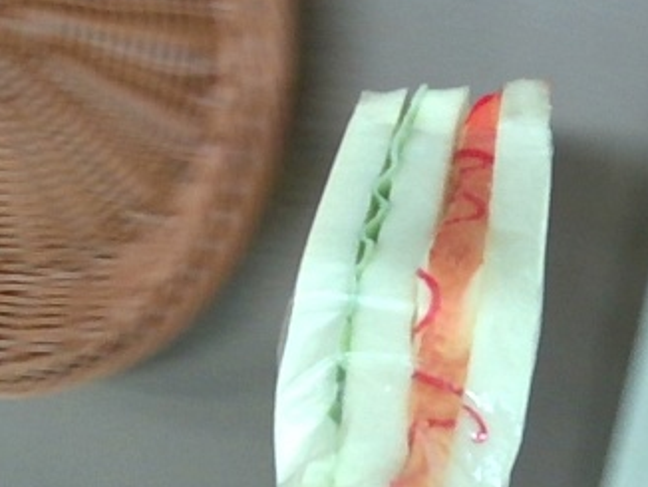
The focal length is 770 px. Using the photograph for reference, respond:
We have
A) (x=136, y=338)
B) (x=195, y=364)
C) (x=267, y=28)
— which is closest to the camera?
(x=267, y=28)

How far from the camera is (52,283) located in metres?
0.346

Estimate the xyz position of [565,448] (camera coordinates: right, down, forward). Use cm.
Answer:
(10.3, 8.7, 31.3)

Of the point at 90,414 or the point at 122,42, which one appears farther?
the point at 90,414

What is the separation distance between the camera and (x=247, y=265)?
0.333 metres

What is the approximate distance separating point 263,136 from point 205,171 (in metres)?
0.050

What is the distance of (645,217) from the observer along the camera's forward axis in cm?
27.7

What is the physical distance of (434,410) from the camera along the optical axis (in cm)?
13.1

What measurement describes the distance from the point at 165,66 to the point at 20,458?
22.3 centimetres

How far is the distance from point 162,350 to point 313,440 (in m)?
0.240

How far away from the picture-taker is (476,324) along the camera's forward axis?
14.0cm

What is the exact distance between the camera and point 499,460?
4.99 inches

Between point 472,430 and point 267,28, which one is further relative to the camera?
point 267,28

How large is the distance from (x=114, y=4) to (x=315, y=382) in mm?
214

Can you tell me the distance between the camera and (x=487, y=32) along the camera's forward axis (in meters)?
0.277

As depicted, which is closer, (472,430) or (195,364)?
(472,430)

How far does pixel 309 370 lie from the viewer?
140mm

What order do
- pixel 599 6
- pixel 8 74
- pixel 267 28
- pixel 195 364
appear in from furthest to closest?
1. pixel 195 364
2. pixel 8 74
3. pixel 599 6
4. pixel 267 28

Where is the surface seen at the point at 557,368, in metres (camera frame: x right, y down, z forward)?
(0.096, 0.051, 0.304)

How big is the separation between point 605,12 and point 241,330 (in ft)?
0.643

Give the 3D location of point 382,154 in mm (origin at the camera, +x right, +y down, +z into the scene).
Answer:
(14, -20, 175)

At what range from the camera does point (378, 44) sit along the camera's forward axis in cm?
29.0

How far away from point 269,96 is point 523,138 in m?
0.103
